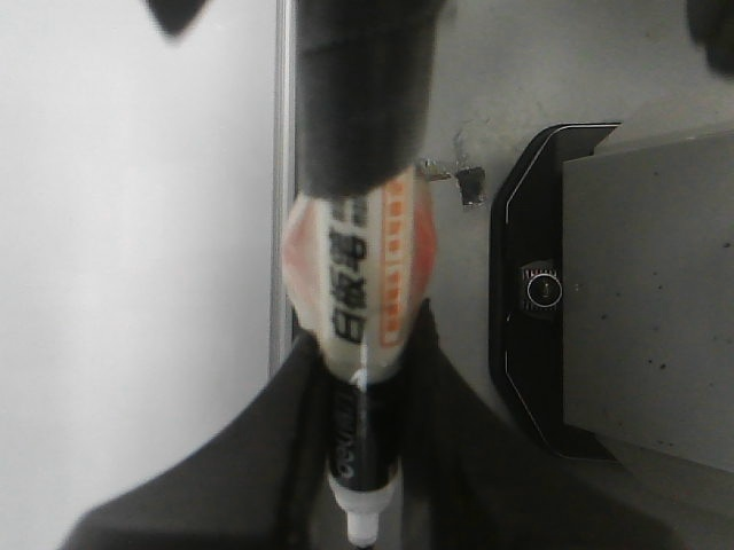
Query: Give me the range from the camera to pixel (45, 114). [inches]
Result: Approximately 10.5 in.
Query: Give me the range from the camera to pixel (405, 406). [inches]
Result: Approximately 4.3 in.
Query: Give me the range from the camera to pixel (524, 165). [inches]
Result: Approximately 36.9 in.
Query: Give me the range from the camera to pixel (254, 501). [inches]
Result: Approximately 2.4 in.
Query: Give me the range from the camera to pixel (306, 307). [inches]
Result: Approximately 4.4 in.
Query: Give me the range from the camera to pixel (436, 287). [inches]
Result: Approximately 40.5 in.
